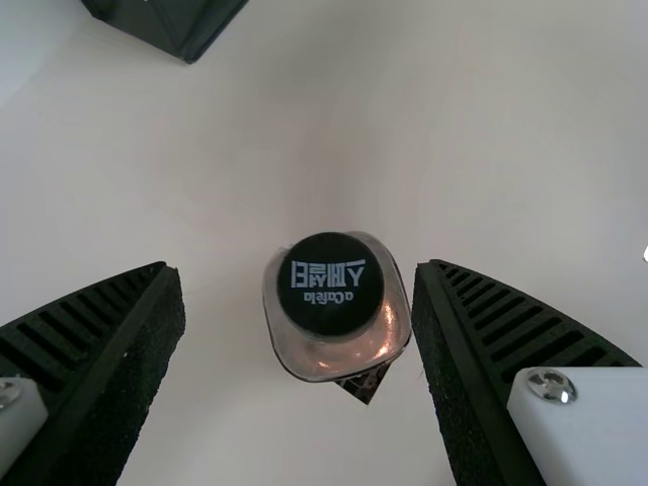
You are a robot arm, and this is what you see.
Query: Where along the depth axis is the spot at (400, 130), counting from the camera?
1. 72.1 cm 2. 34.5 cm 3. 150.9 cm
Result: 2
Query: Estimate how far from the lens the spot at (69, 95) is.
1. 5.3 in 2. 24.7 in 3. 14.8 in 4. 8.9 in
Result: 3
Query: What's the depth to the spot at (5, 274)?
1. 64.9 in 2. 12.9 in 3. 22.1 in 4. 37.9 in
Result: 2
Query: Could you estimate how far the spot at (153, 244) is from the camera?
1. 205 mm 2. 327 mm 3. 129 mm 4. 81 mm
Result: 2
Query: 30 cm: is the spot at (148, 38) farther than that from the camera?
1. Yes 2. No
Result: 1
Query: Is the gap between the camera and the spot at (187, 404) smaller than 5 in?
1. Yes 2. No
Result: 2
